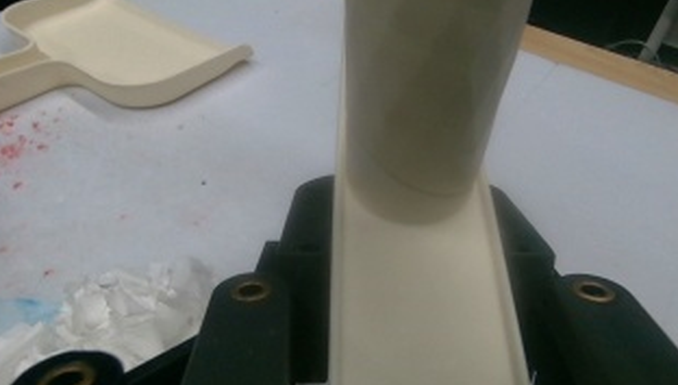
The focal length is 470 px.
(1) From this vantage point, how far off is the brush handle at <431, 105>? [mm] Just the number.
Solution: 69
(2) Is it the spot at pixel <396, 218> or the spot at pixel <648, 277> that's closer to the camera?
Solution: spot at pixel <396, 218>
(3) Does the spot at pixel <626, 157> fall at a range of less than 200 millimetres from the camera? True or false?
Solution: false
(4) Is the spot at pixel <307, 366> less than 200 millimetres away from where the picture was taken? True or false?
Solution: true
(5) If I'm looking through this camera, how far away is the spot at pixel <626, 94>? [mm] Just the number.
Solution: 348
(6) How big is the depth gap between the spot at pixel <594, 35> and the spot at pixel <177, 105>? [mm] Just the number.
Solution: 1282
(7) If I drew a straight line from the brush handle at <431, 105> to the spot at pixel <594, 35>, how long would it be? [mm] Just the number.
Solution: 1837
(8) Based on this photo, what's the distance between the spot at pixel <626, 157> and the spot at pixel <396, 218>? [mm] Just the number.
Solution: 271
